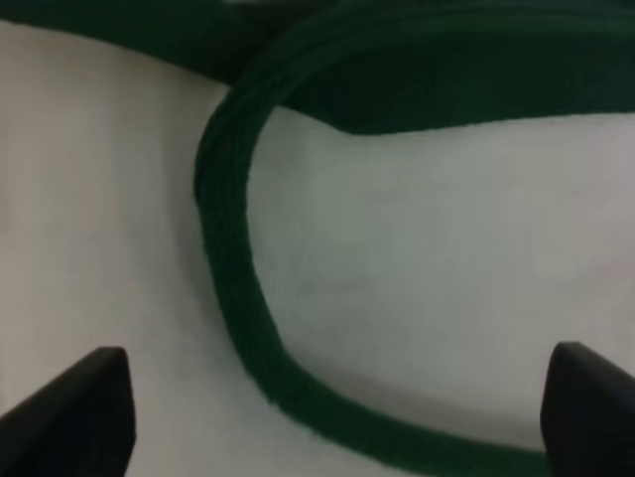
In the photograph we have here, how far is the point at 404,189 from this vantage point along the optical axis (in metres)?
0.216

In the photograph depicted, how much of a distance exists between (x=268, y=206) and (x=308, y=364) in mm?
62

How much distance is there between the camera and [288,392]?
22.6 centimetres

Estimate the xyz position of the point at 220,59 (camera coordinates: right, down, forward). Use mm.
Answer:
(-30, -55, 189)

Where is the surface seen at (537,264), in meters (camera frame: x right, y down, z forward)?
(0.081, 0.011, 0.224)

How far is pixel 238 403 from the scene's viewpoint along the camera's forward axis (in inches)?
9.07

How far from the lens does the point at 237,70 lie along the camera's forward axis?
0.630ft

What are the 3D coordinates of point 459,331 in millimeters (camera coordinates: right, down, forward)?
(54, 36, 228)

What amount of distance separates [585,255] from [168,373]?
161mm

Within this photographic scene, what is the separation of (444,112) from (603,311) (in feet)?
0.325

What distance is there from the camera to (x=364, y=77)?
18.9 centimetres

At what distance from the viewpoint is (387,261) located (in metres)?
0.221

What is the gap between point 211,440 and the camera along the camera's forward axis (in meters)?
0.232

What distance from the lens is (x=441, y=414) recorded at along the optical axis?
0.767ft

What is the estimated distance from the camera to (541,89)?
20.1 centimetres

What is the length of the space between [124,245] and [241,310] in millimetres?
48

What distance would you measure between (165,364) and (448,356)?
107mm

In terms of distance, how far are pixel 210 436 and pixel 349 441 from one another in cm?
5.3
